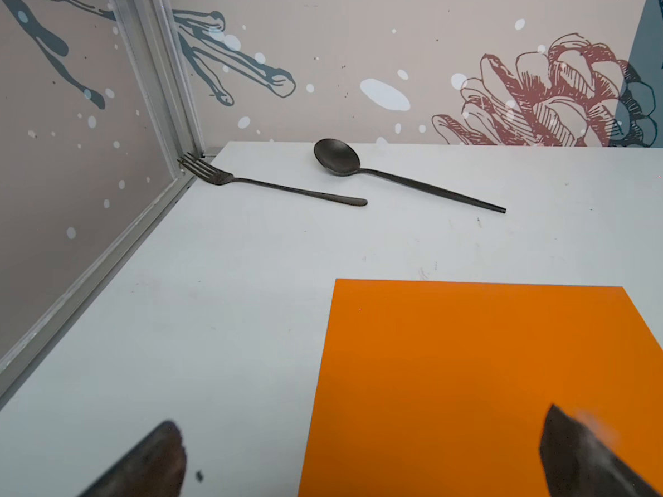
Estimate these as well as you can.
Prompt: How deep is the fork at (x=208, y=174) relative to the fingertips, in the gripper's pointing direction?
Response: 0.325 m

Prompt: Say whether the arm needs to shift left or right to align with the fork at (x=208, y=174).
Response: left

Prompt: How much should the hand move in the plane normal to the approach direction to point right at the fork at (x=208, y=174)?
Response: 0.169 m to the left, then 0.054 m down

